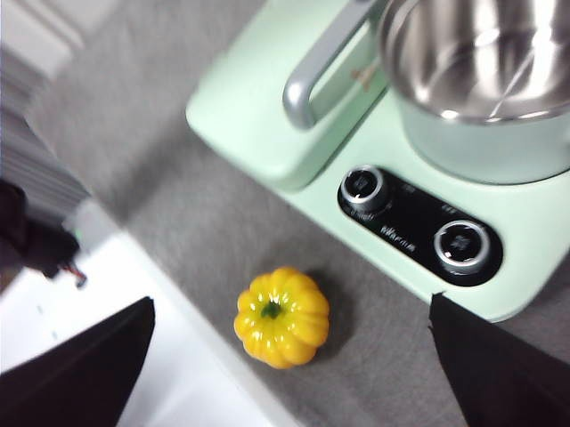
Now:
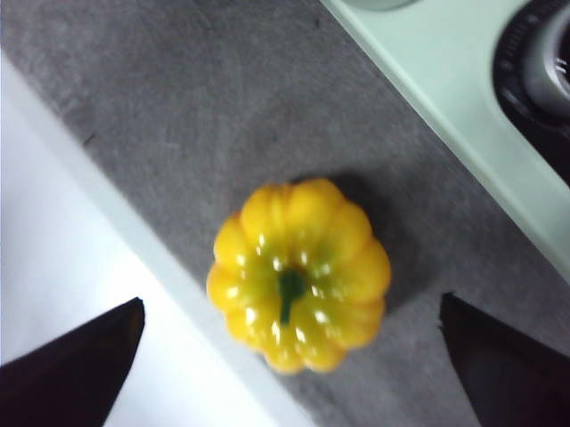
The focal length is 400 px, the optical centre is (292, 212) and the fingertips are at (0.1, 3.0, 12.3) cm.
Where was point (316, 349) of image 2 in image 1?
[288, 344]
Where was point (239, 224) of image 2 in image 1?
[249, 290]
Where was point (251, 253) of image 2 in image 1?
[254, 300]
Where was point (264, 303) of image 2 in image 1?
[260, 322]
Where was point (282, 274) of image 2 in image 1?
[267, 306]
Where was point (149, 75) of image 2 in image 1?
[213, 246]
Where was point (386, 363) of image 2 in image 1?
[347, 377]
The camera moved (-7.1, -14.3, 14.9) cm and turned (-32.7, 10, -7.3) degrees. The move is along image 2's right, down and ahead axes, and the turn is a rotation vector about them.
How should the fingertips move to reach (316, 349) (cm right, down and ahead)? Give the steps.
Same point in image 1: (288, 344)
Lens distortion: small
With the camera's turn undone = (288, 344) rotated by (32.7, -10, 7.3) degrees = (214, 103)
Shift in y = 103 − 349 = -246 px
Pixels from centre = 103 − 212 = -109 px
Depth = (focal length × move down − pixels from centre × move ahead) / shift = (400 × (-14.3) − (-109) × 14.9) / (-246) = (-5720 − (-1624.1)) / (-246) = -4095.9 / (-246) = 16.7 cm
Right of the camera = (x − centre x) × depth / focal length = (316 − 292) × 16.7 / 400 = 1.0 cm
Down from the camera = (y − centre y) × depth / focal length = (349 − 212) × 16.7 / 400 = 5.7 cm
From the fingertips = (right, down, depth) − fingertips = (1.0, 5.7, 16.7) − (0.1, 3.0, 12.3) = (0.9, 2.7, 4.4) cm
Between the fingers? no
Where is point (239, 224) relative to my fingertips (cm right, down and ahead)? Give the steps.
Same point in image 1: (249, 290)
Lens distortion: small
With the camera's turn undone = (249, 290) rotated by (32.7, -10, 7.3) degrees = (175, 40)
Shift in y = 40 − 224 = -184 px
Pixels from centre = 40 − 212 = -172 px
Depth = (focal length × move down − pixels from centre × move ahead) / shift = (400 × (-14.3) − (-172) × 14.9) / (-184) = (-5720 − (-2562.8)) / (-184) = -3157.2 / (-184) = 17.2 cm
Right of the camera = (x − centre x) × depth / focal length = (239 − 292) × 17.2 / 400 = -2.3 cm
Down from the camera = (y − centre y) × depth / focal length = (224 − 212) × 17.2 / 400 = 0.5 cm
From the fingertips = (right, down, depth) − fingertips = (-2.3, 0.5, 17.2) − (0.1, 3.0, 12.3) = (-2.4, -2.5, 4.9) cm
Between the fingers? no
